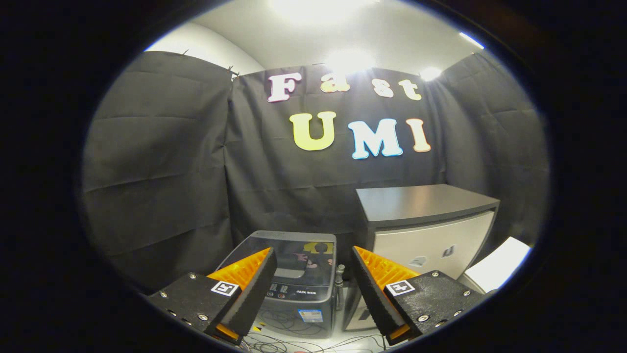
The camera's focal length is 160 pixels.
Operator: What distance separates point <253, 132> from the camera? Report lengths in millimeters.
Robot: 817
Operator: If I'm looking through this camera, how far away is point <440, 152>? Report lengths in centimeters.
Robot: 83.7
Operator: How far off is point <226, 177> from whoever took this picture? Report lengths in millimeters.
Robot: 791
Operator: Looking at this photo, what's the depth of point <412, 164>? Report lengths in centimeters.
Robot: 84.4
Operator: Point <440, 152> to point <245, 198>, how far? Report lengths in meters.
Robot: 1.262
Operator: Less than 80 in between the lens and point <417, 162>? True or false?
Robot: True.
